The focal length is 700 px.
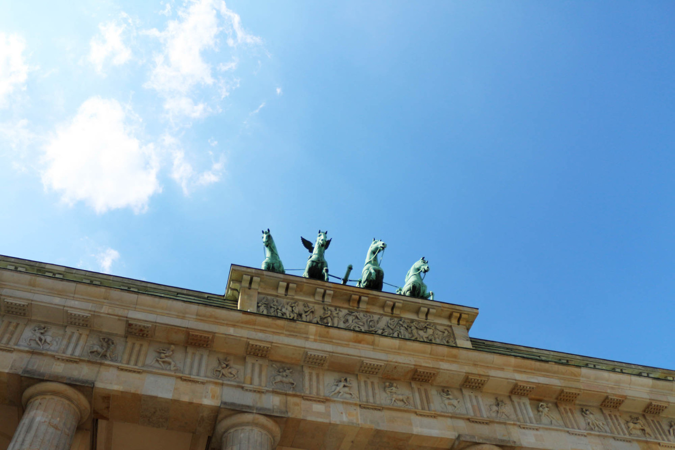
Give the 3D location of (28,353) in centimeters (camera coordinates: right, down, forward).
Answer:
(-773, 320, 1758)

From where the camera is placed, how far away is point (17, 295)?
18.5 metres

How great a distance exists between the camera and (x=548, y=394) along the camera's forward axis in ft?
70.3

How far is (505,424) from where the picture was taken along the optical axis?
20.2m

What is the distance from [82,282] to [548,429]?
1386cm

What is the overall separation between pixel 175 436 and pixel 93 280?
5.46 meters

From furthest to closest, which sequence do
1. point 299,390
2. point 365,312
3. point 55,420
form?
point 365,312 > point 299,390 > point 55,420

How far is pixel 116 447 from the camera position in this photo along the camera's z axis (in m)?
19.8

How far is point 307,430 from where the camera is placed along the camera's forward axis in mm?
18469

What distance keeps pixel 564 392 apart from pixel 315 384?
7827mm

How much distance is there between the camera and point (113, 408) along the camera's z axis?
691 inches

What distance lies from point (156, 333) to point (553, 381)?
1188 centimetres

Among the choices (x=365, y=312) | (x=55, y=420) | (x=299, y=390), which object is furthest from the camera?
(x=365, y=312)

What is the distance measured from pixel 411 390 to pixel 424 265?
729 centimetres

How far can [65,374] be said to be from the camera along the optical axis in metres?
17.3

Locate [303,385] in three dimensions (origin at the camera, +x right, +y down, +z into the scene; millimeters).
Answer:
(-931, 4410, 19281)

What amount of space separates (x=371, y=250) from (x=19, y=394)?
13.7 m

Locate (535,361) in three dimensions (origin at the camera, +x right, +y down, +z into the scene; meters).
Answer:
(6.10, 4.21, 21.69)

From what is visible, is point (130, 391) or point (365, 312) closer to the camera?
point (130, 391)

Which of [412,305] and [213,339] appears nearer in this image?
[213,339]

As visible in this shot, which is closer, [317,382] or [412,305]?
[317,382]

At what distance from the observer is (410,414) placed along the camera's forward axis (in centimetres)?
1953

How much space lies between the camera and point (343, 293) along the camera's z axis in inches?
916
